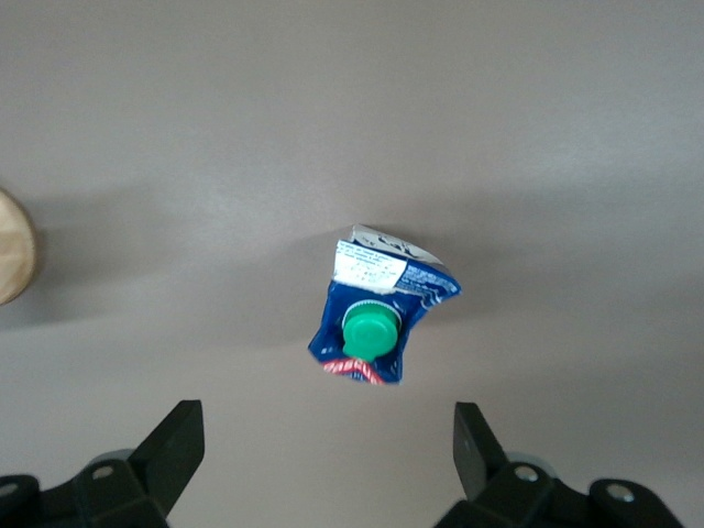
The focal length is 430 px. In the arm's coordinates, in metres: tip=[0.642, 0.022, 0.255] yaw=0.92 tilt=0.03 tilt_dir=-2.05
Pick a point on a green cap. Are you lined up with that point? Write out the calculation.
Green cap: at (367, 330)
Going straight down, the gripper lands at: (342, 359)
Error right in the image ≈ 0.016 m
Error up in the image ≈ 0.021 m
Image right, in the arm's axes = (cos(yaw), sin(yaw)) = (cos(0.92), sin(0.92)) = (0.606, 0.796)
Image up, in the arm's axes = (-sin(yaw), cos(yaw)) = (-0.796, 0.606)
Move = error right × image right + error up × image up = 0.016 × (0.606, 0.796) + 0.021 × (-0.796, 0.606) = (-0.007, 0.025) m
Target = tip + move = (0.642, 0.022) + (-0.007, 0.025) = (0.635, 0.047) m
Length of the move = √((-0.007)² + 0.025²) = 0.026 m
Lined up (within 0.02 m)? 0.026 ≥ 0.02, so no
